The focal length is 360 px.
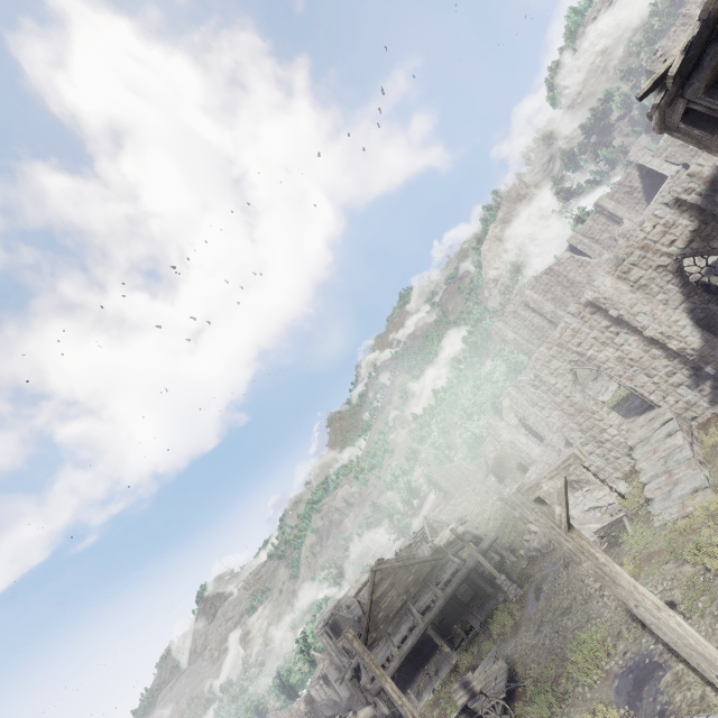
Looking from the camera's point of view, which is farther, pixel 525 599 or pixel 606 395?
pixel 606 395

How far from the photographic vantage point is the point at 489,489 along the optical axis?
2233 inches

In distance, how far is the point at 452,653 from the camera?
20812mm

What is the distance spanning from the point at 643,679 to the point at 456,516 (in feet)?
191

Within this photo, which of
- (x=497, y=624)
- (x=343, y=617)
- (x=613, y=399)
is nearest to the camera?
(x=497, y=624)

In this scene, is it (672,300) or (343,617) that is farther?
(343,617)

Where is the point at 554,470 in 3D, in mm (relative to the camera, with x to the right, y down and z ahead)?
(2869, 1636, 5262)

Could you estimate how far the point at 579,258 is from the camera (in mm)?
34375

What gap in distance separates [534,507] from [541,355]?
53.8 feet

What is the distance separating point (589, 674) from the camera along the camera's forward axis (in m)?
11.3

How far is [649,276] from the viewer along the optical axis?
1586cm

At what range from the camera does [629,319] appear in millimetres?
16562

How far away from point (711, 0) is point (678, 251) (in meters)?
11.5

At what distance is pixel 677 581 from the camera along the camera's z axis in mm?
11344

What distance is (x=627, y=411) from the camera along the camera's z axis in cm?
2144

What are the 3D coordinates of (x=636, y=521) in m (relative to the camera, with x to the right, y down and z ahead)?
(12.16, 7.10, 15.73)

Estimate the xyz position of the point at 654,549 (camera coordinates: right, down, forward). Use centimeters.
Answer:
(1106, 711, 1343)

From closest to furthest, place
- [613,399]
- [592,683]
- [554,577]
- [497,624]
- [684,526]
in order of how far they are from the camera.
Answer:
1. [592,683]
2. [684,526]
3. [554,577]
4. [497,624]
5. [613,399]

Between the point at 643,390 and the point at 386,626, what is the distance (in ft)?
69.5

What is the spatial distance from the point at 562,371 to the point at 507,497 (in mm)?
16297

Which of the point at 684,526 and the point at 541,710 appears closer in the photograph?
the point at 541,710

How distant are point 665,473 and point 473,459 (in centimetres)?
5585

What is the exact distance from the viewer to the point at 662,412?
56.4 ft
